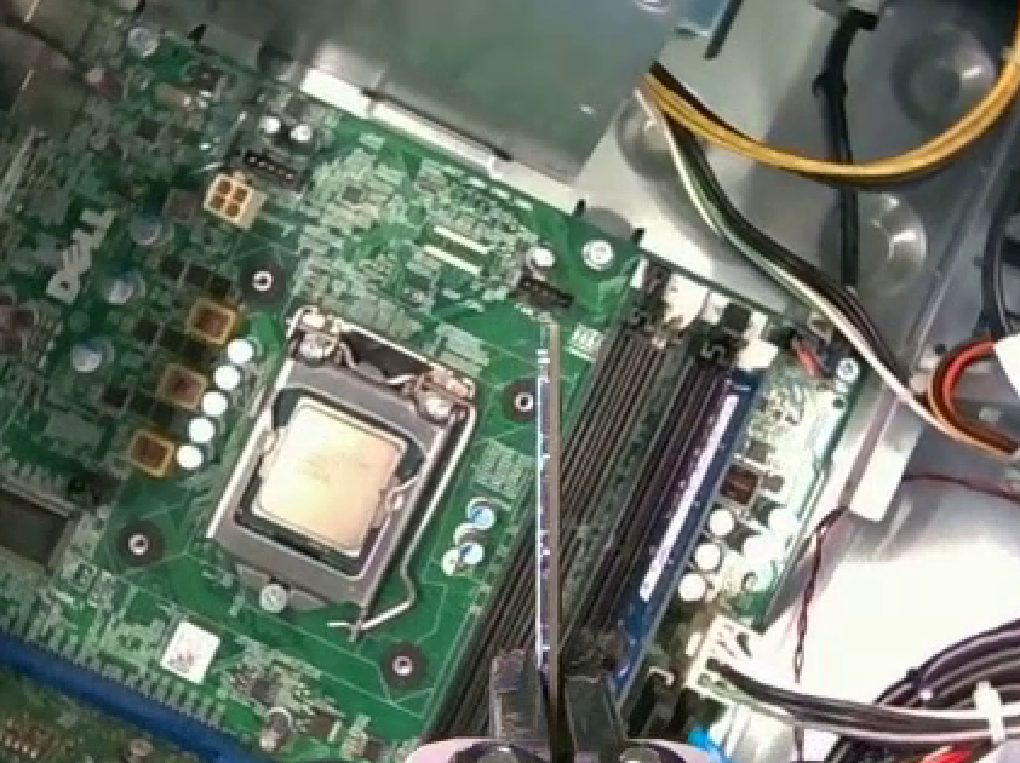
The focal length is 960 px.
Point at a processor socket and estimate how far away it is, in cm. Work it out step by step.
Pixel: (325, 478)
Edges: (291, 602), (394, 343)
Size in pixels = sqrt((394 - 291)^2 + (602 - 343)^2) = 279 px
Physical size: about 7.1 cm
Depth = focal length * physical size / size in pixels = 960 * 7.1 / 279 = 24.4 cm
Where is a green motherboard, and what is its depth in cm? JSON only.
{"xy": [83, 381], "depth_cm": 24.8}
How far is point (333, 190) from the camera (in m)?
0.252
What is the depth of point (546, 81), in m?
0.181
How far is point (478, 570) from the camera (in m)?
0.249
